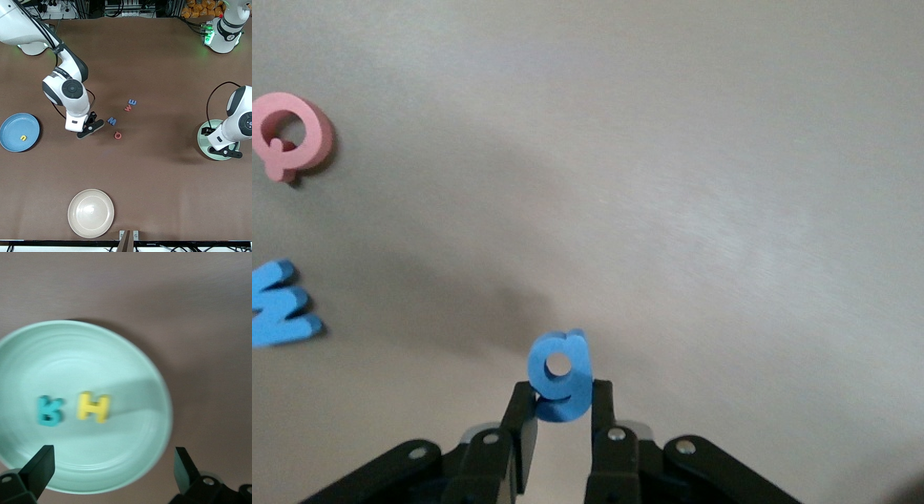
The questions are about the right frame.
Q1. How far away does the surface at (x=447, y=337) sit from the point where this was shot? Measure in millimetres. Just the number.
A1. 204

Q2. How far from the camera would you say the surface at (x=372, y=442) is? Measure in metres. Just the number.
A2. 0.209

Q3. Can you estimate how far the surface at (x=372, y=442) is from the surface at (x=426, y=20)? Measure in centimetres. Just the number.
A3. 20.9

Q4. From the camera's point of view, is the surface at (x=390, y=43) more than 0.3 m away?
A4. No.

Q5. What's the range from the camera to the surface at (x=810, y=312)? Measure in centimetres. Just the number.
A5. 21.6

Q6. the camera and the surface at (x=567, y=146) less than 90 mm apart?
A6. No.

